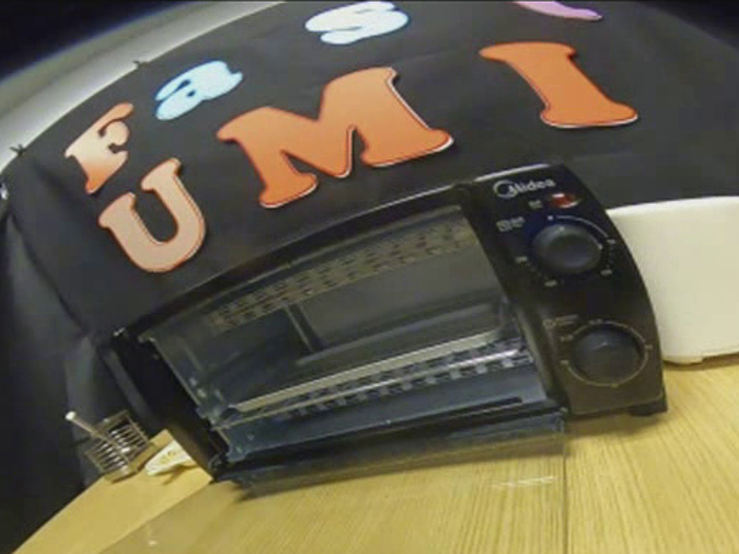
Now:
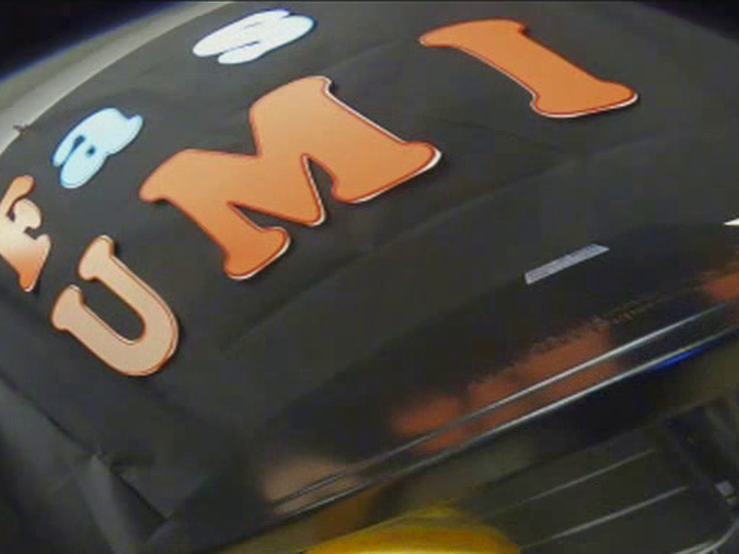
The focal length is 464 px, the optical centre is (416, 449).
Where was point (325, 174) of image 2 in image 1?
[361, 142]
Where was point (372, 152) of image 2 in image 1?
[402, 132]
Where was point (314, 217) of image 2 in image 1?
[342, 171]
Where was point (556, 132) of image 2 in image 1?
[552, 137]
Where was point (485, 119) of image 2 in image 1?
[498, 120]
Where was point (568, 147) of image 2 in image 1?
[557, 149]
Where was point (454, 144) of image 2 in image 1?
[465, 135]
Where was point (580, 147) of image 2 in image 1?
[567, 150]
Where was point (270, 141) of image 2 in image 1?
[331, 111]
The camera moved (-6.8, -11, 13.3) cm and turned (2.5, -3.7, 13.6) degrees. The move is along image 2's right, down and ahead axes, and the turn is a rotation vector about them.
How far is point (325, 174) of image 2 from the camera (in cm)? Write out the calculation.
Same point in image 1: (361, 142)
Lens distortion: too large to triangulate
Estimated depth: about 48.0 cm
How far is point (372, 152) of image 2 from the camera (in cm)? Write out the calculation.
Same point in image 1: (402, 132)
Lens distortion: too large to triangulate
Estimated depth: about 45.6 cm
